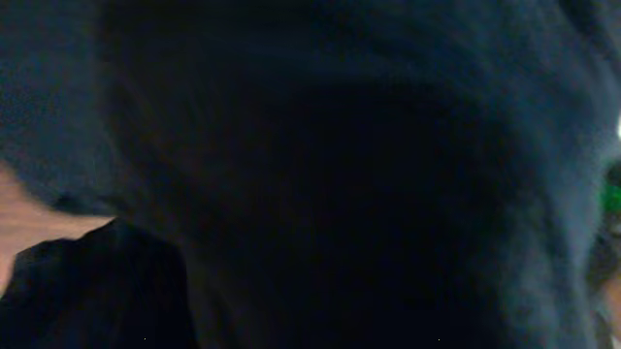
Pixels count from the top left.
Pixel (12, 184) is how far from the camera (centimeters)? 21cm
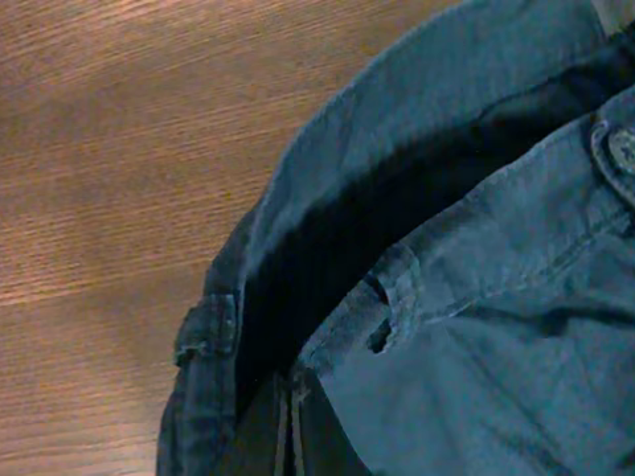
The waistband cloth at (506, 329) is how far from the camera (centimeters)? 19cm
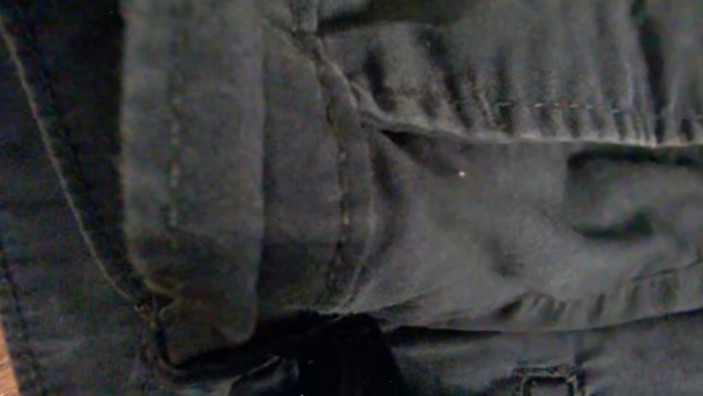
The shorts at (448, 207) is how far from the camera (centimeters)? 10cm
